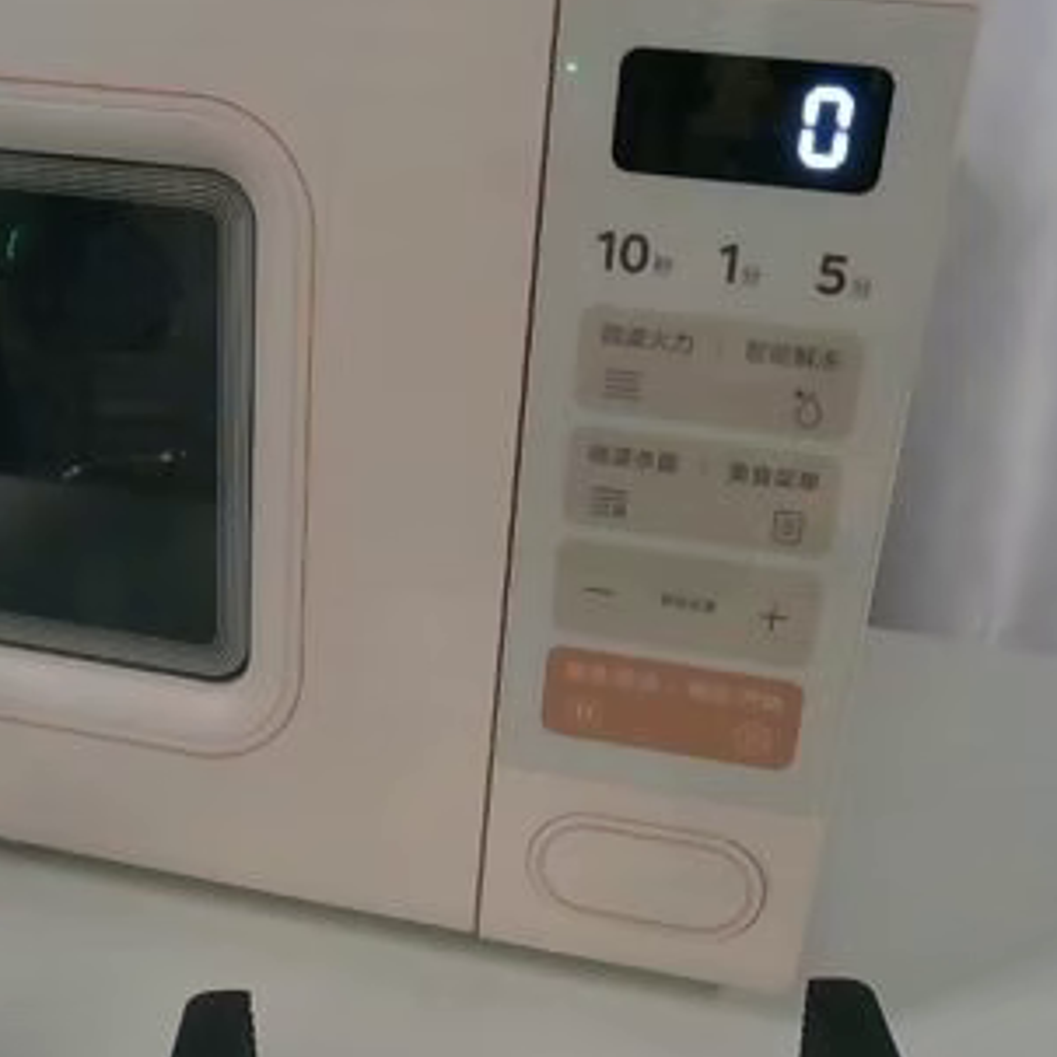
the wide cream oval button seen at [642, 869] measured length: 2 in.
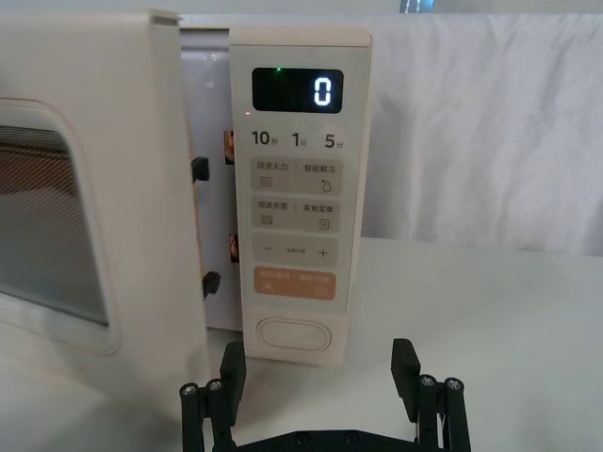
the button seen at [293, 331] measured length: 2 in.
